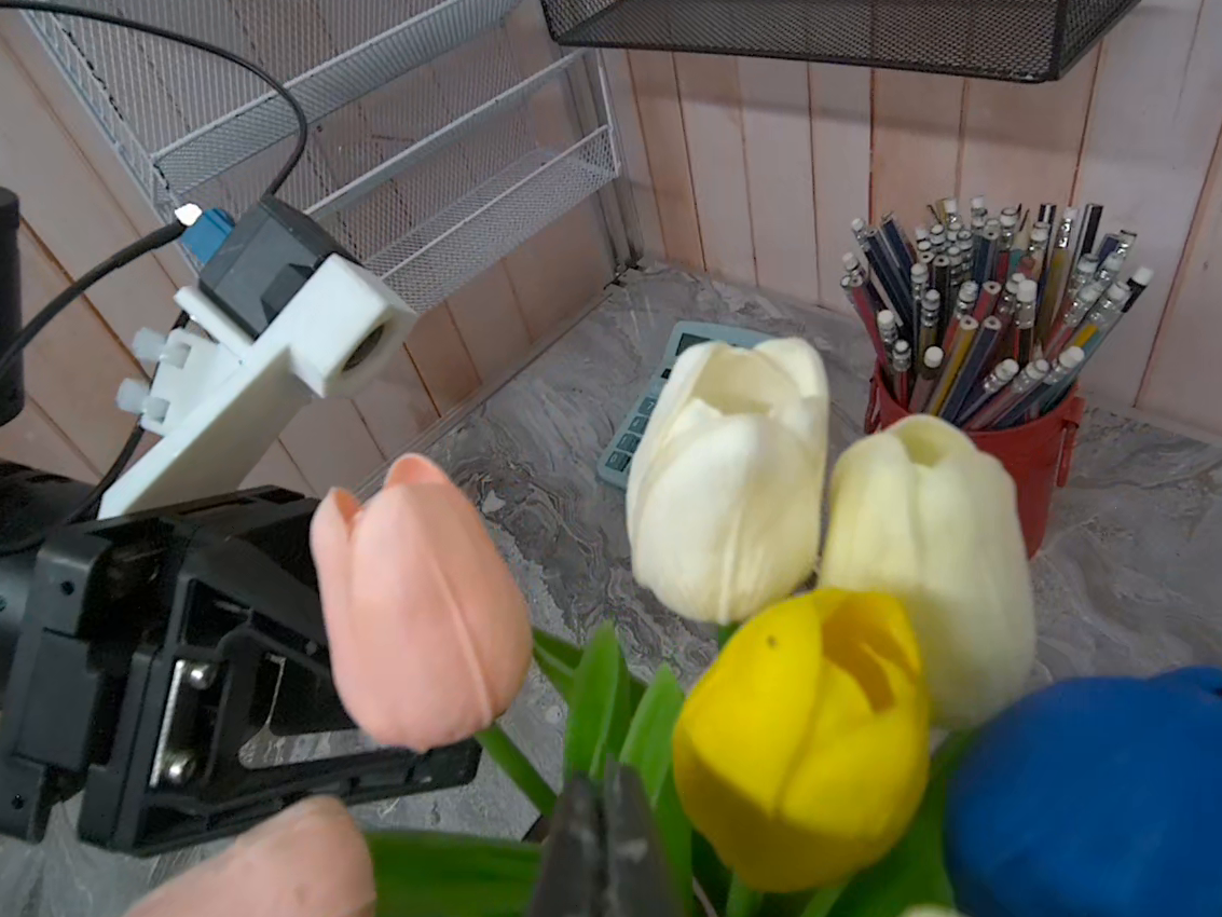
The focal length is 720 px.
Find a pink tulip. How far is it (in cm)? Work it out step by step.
Location: (429, 634)
Endpoints: (361, 503), (473, 733)
Apparent span = √((473 - 361)² + (733 - 503)²) = 256 px
Real span ≈ 4.2 cm
Distance from the camera = focal length × real span / apparent span = 720 × 4.2 / 256 = 11.8 cm
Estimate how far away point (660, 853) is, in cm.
7.4
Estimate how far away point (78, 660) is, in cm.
15.5
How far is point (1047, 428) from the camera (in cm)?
35.5
